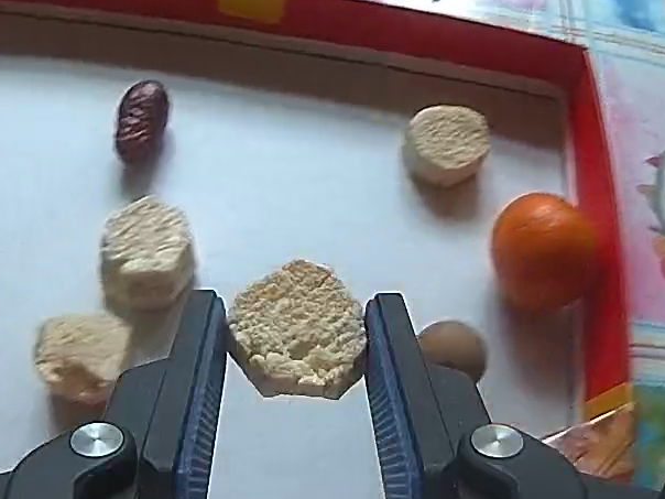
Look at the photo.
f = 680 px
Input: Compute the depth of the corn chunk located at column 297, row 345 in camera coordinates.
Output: Around 11.0 cm.
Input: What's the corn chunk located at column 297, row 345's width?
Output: I'd estimate 2.3 cm.
